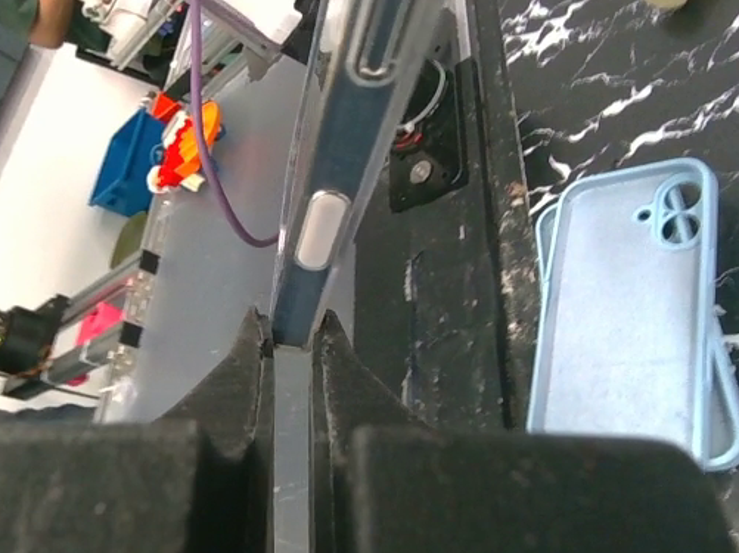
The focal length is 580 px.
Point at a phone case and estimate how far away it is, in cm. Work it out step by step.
Position in the image: (629, 286)
Edges: (545, 306), (710, 311)
Span in the image = √((710 − 545)² + (311 − 306)²) = 165 px
Physical span ≈ 7.5 cm
Distance from the camera = focal length × physical span ÷ span in the image = 580 × 7.5 ÷ 165 = 26.4 cm
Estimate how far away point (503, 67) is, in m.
0.439
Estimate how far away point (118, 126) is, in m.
2.684
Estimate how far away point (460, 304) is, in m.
0.380
